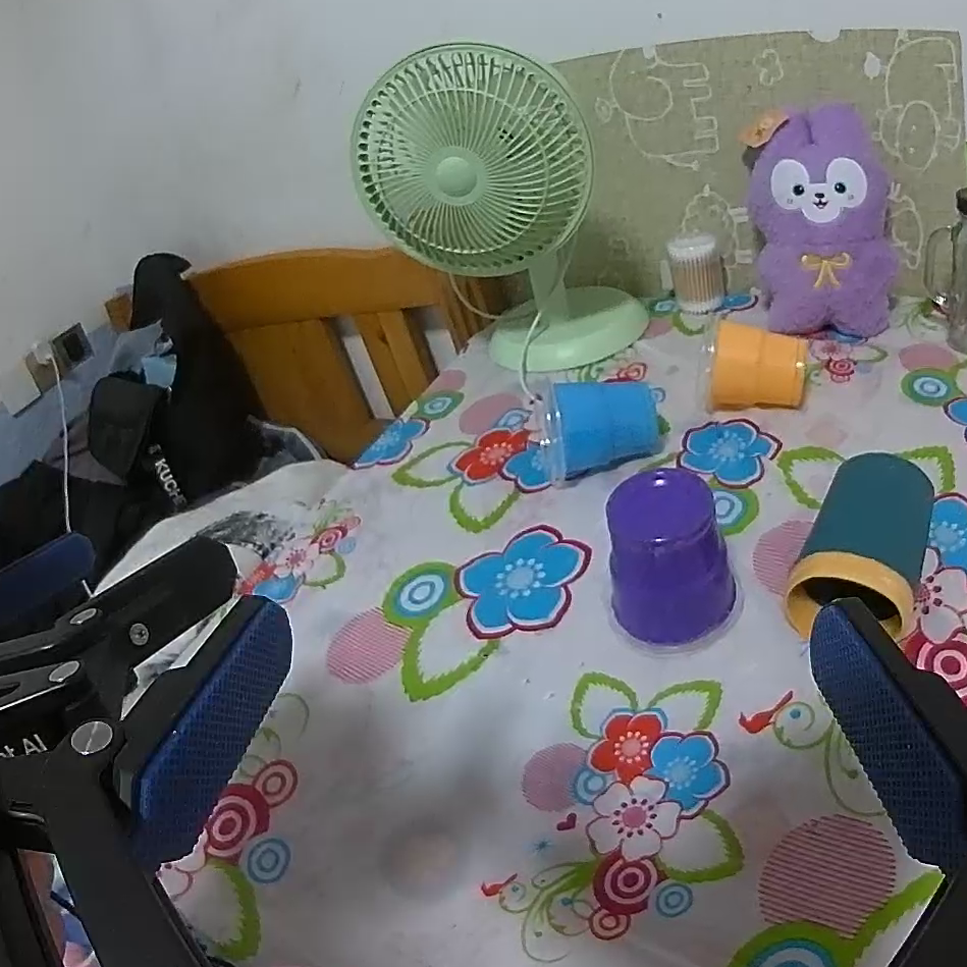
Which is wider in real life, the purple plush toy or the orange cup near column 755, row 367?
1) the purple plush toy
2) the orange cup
1)
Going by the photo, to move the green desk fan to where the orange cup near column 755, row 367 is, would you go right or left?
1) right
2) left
1)
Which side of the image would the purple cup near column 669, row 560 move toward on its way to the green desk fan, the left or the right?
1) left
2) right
1)
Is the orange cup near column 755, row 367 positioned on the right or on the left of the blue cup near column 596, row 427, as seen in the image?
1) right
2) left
1)
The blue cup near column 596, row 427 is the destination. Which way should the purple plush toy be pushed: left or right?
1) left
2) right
1)
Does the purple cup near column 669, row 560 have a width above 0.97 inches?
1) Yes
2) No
1)
